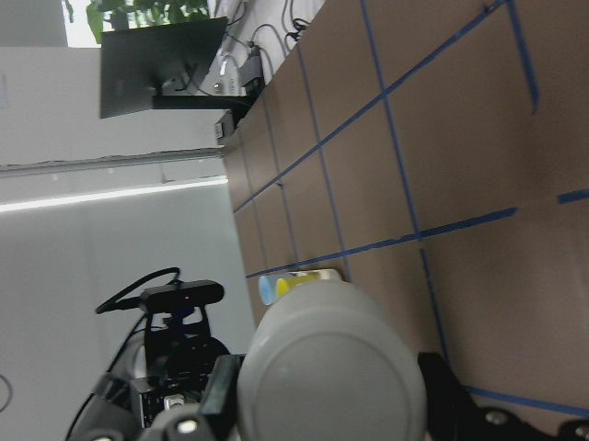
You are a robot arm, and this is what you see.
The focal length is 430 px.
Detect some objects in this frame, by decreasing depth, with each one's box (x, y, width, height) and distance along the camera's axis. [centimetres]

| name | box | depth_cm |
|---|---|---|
| black computer monitor | [100, 17, 127, 101] | 114.3 |
| light blue cup | [259, 273, 35, 32] | 109.8 |
| yellow cup | [276, 275, 42, 23] | 98.2 |

